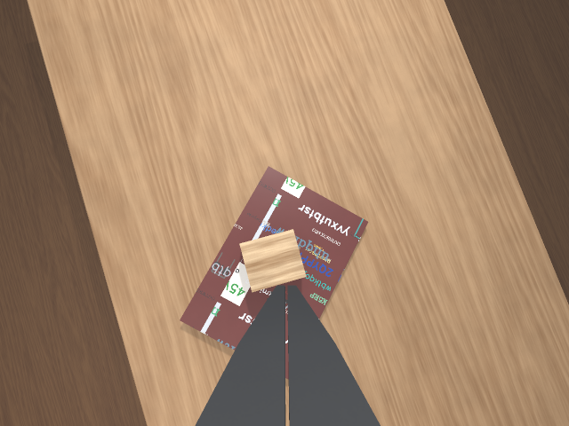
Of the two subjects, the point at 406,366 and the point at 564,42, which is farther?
the point at 564,42

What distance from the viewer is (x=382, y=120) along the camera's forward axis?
0.406 meters

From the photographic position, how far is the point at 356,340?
370 millimetres

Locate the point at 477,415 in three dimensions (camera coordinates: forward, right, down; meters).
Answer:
(0.372, 0.260, 0.273)

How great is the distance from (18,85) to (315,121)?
1.247 meters

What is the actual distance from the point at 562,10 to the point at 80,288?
2.291 metres

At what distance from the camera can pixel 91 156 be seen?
369 millimetres

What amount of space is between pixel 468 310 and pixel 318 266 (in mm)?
224

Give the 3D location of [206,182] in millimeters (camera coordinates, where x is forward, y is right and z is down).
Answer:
(377, -106, -42)

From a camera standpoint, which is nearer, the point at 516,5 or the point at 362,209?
the point at 362,209

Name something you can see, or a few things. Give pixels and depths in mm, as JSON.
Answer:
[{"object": "block", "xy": [272, 260], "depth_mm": 317}, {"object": "book", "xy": [264, 216], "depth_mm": 363}]

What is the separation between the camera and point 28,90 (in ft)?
3.353

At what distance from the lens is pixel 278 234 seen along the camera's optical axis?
32.1 cm

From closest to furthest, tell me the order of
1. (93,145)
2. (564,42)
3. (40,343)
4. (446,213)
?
1. (93,145)
2. (446,213)
3. (40,343)
4. (564,42)

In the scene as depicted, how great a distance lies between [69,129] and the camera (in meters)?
0.371

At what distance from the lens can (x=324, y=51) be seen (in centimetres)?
41.0

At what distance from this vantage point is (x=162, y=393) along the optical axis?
0.345 meters

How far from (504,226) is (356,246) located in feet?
0.750
